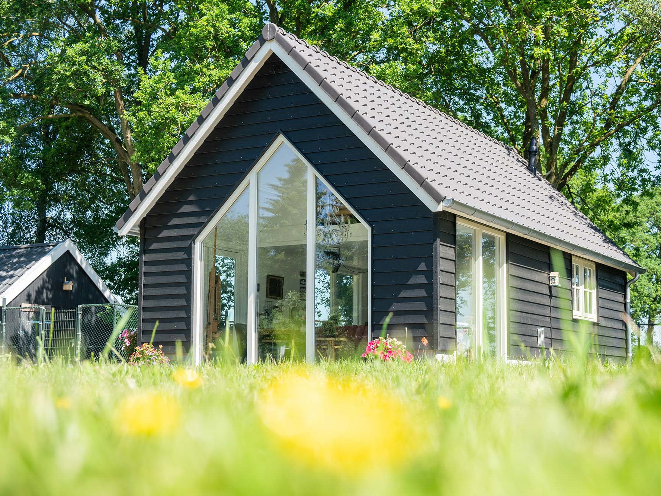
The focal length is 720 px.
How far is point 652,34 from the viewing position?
1688 cm

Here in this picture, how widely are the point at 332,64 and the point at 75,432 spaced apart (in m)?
9.92

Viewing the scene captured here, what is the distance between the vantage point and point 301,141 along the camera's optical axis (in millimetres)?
9948

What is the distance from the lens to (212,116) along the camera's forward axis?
10.2 metres

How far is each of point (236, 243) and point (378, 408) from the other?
8554 mm

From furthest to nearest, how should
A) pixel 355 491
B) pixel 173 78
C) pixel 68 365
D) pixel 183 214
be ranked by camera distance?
pixel 173 78
pixel 183 214
pixel 68 365
pixel 355 491

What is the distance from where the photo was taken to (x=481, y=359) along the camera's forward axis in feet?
9.73

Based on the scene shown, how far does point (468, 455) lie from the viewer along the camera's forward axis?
1.17 m

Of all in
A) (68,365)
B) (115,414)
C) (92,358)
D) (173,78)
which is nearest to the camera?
(115,414)

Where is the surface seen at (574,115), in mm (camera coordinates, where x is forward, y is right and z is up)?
(21606, 7402, 3999)

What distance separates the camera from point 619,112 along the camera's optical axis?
20.4 m

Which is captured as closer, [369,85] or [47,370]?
[47,370]

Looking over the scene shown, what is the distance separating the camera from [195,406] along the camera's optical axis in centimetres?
180

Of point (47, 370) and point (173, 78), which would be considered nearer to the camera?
point (47, 370)

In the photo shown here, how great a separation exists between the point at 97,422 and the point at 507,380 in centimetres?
206

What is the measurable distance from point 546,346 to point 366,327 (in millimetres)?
3733

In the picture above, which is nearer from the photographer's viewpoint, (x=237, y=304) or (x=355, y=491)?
(x=355, y=491)

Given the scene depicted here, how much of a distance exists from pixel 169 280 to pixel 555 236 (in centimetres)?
589

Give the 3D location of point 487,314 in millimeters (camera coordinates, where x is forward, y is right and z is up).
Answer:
(9904, 2169, -927)

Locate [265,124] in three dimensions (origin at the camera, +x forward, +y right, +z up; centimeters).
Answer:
(1024, -93, 176)

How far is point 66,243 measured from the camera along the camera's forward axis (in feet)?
75.4

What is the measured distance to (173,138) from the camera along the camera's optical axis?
19385mm

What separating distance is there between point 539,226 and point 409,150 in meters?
2.70
